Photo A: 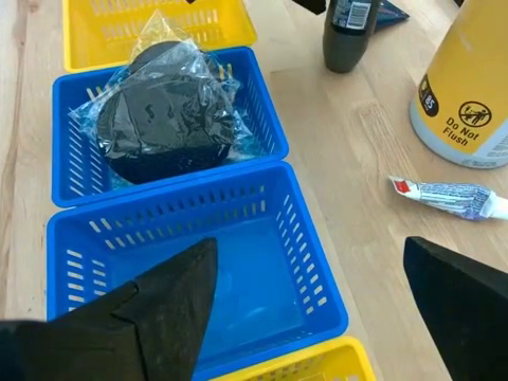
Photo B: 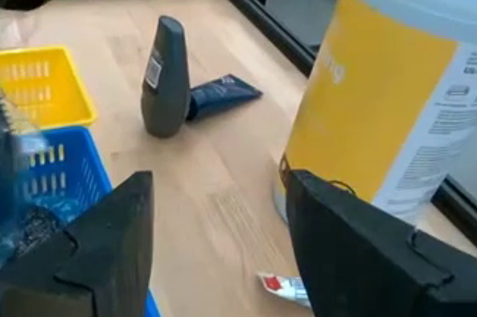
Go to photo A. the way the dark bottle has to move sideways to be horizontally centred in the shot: left.
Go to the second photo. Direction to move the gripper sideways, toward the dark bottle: left.
